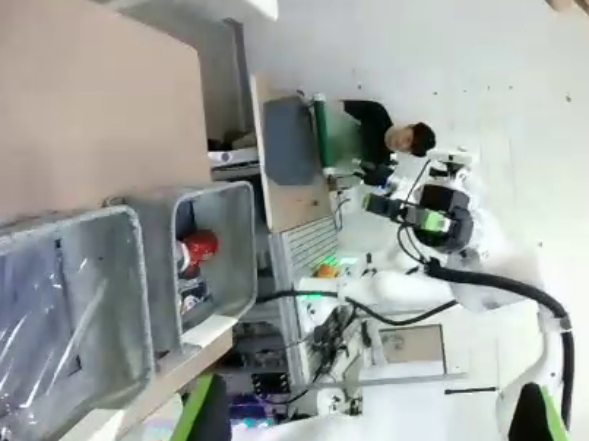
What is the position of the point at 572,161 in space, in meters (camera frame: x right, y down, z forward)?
(1.683, -0.389, 2.921)

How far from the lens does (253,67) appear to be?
11.547 feet

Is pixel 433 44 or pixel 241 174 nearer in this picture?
pixel 241 174

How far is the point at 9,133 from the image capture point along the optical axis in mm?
527

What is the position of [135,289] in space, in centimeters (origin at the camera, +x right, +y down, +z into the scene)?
(-18.5, 7.8, 59.1)

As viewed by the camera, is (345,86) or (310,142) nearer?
(310,142)

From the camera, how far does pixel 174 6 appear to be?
109.34 inches

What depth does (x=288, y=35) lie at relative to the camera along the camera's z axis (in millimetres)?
3408

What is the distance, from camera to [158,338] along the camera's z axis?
2.247ft

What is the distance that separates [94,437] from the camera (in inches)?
19.17

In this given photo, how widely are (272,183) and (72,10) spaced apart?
1288 millimetres

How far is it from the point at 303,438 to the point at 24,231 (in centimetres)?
62.5

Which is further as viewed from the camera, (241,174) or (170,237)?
(241,174)

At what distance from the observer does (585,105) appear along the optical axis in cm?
286.8

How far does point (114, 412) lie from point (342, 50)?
3104mm

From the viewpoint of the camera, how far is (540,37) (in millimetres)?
2917

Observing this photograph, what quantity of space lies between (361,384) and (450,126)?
1816mm

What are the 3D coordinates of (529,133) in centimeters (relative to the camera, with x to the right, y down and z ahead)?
(142.1, -55.2, 298.9)

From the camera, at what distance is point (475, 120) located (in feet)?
10.120

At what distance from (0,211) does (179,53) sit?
528 millimetres

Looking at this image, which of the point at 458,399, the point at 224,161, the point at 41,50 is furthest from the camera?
the point at 458,399

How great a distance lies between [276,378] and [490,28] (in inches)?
95.60

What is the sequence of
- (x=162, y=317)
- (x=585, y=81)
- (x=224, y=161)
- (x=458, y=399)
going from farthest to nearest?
(x=458, y=399)
(x=585, y=81)
(x=224, y=161)
(x=162, y=317)
